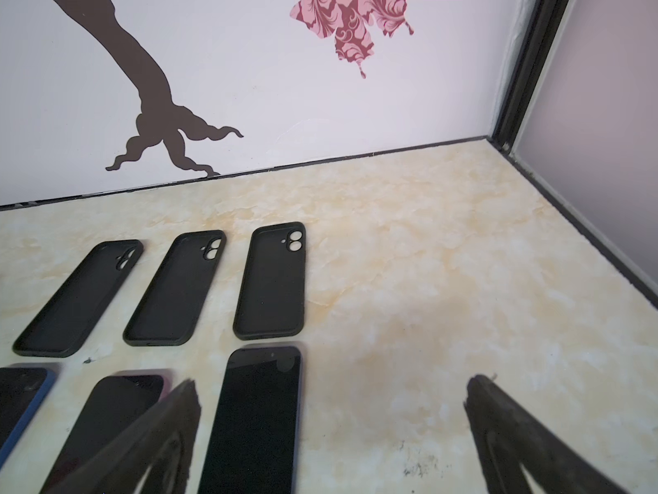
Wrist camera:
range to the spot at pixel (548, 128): 44 cm
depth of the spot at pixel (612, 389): 23 cm
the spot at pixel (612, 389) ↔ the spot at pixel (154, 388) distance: 39 cm
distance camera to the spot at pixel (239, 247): 37 cm
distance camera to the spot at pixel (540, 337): 26 cm
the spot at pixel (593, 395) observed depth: 23 cm
